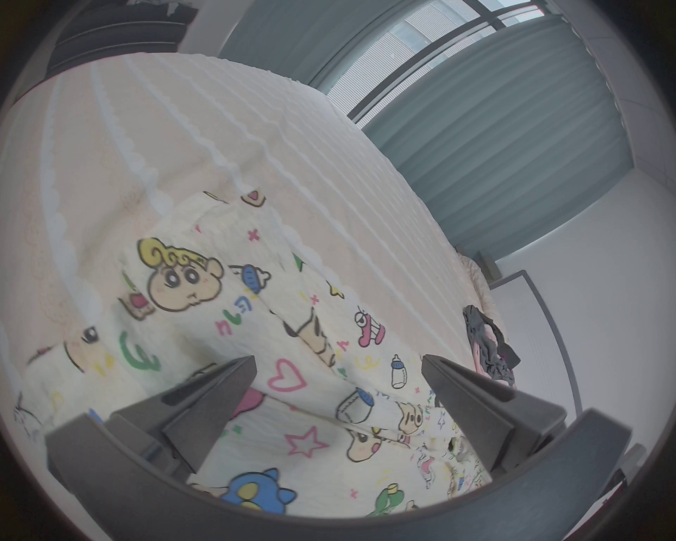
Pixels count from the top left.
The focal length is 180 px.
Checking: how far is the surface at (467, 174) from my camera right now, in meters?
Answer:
1.110 m.
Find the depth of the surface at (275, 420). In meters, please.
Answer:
0.081 m.
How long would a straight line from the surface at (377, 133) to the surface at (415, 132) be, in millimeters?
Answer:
277 mm.
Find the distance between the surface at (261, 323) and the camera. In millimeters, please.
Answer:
102 mm.
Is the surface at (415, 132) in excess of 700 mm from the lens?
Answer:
Yes.
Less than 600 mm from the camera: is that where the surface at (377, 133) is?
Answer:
No.
